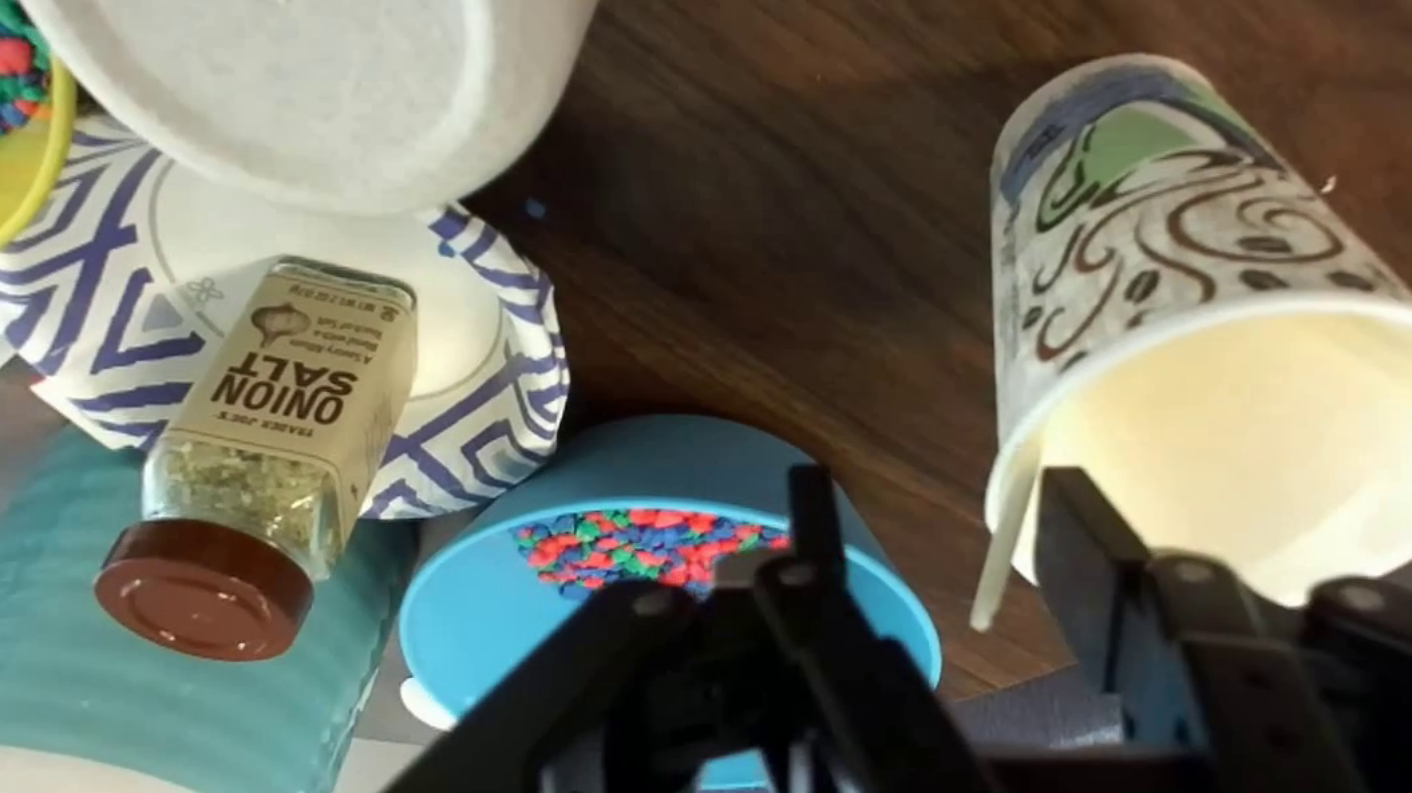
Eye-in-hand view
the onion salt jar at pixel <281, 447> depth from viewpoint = 25.0 cm
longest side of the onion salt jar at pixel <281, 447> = 11.8 cm
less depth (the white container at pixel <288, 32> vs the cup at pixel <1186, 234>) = the white container
